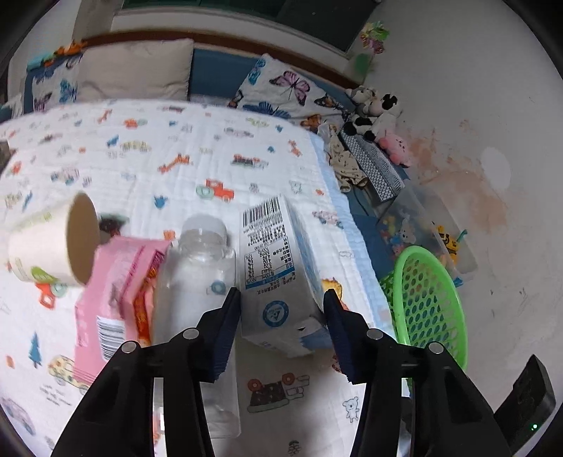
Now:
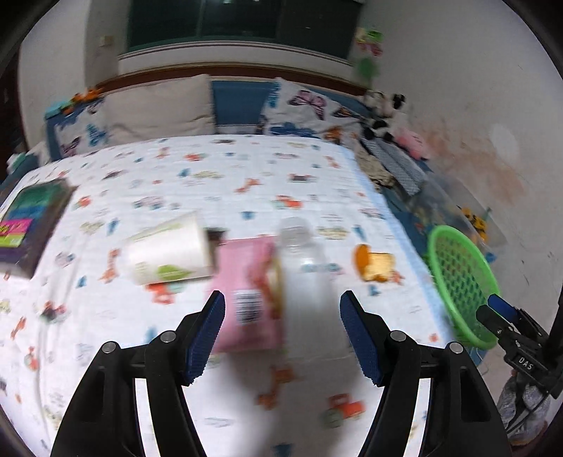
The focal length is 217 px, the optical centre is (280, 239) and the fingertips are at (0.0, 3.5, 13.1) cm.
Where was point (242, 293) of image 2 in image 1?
[100, 320]
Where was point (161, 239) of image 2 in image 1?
[36, 233]
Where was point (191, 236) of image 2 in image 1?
[61, 233]
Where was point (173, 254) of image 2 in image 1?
[43, 254]
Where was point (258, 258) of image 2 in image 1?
[133, 272]
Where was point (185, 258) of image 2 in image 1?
[52, 261]
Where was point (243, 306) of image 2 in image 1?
[100, 338]
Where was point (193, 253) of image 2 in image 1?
[60, 257]
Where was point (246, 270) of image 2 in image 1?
[111, 289]
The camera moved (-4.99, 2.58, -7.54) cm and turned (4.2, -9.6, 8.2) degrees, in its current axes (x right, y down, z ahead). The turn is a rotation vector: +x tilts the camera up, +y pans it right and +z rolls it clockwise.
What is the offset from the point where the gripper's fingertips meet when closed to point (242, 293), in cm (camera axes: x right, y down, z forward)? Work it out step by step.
In image 1: (100, 320)
Lens distortion: too large to triangulate
Depth by eye ≈ 18.1 cm
Right of the camera ≈ -3.3 cm
Down from the camera ≈ 4.6 cm
From the fingertips = (right, down, depth) - fingertips = (-3.3, 4.6, 18.1) - (0.0, 3.5, 13.1) = (-3.3, 1.1, 5.0) cm
Between the fingers? no
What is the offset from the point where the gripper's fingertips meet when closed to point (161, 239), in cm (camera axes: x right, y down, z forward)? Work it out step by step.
In image 1: (36, 233)
Lens distortion: too large to triangulate
Depth by eye ≈ 17.9 cm
Right of the camera ≈ -11.0 cm
Down from the camera ≈ 0.0 cm
From the fingertips = (right, down, depth) - fingertips = (-11.0, 0.0, 17.9) - (0.0, 3.5, 13.1) = (-11.0, -3.5, 4.8) cm
Between the fingers? no
